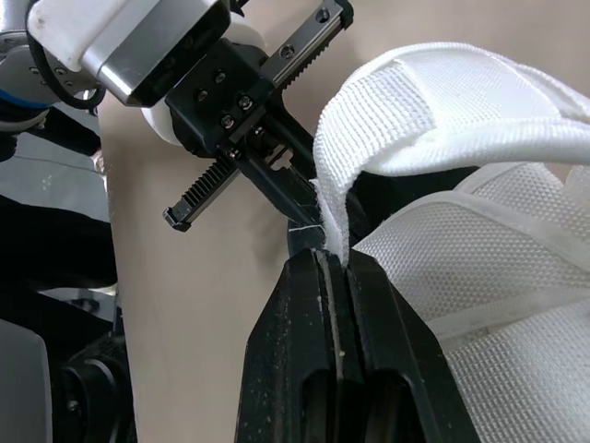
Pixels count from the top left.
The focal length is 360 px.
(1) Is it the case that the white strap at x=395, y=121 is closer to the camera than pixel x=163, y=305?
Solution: yep
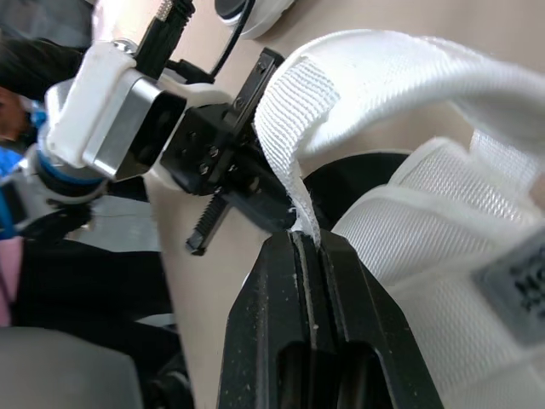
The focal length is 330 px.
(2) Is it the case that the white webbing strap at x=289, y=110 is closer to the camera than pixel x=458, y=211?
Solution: yep
